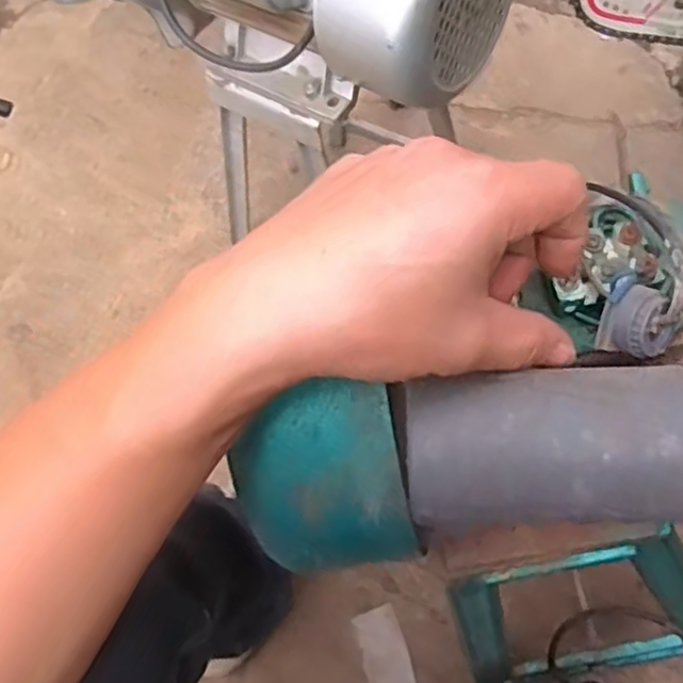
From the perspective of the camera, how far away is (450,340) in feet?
0.74

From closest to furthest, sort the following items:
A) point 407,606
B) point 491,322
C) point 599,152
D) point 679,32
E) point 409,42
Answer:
point 491,322 < point 409,42 < point 679,32 < point 407,606 < point 599,152

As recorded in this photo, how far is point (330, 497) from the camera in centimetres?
31.2

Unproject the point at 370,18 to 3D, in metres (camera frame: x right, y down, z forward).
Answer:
(0.019, -0.218, 0.447)

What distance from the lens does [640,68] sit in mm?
947

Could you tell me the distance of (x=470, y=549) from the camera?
413 millimetres

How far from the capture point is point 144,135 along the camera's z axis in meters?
1.02

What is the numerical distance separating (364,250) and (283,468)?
5.12 inches

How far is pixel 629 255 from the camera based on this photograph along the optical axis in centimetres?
28.5

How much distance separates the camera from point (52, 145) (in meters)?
1.05

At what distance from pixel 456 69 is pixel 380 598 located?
21.23 inches

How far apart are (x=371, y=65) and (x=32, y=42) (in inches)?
35.98

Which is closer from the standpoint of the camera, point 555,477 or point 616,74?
point 555,477

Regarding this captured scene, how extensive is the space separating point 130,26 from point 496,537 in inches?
40.97

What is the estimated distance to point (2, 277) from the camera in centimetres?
98.2

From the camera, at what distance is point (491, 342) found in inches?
9.34

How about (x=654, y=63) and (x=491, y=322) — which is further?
(x=654, y=63)

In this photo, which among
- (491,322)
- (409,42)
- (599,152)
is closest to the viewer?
(491,322)

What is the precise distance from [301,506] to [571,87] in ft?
2.78

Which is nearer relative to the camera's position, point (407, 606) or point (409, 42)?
point (409, 42)

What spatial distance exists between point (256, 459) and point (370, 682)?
0.51m

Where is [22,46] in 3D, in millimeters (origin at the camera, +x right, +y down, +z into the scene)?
(-532, -494, 1138)

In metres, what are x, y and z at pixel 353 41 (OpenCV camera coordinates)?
(0.008, -0.208, 0.461)
